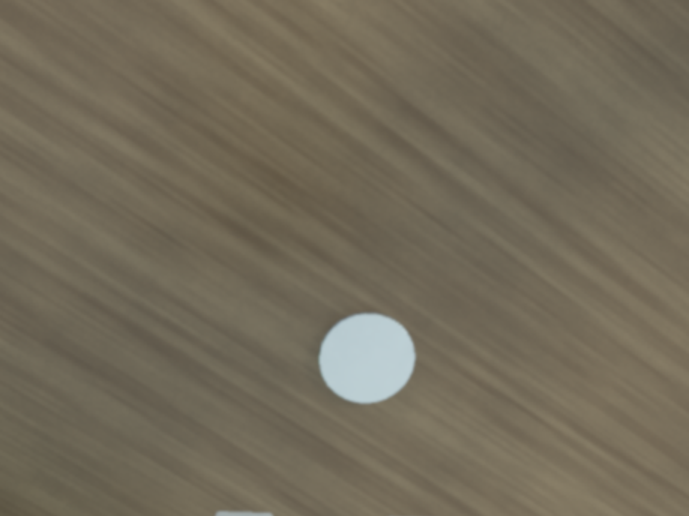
> What is the depth value of the surface at (412, 345) (metres)?
About 0.225 m
> The coin seen at (367, 357) is less than 0.12 m from camera, true?
No
> Work out how far the surface at (311, 189) is from the camera's viewpoint. (in metres)
About 0.213 m
> What's the z-distance of the surface at (593, 47) from the camera (metres)?
About 0.210 m
> Say the depth of the surface at (93, 303). (in metres)
About 0.216 m
> Estimate the distance between the camera and the surface at (14, 464). (in metres)
About 0.227 m
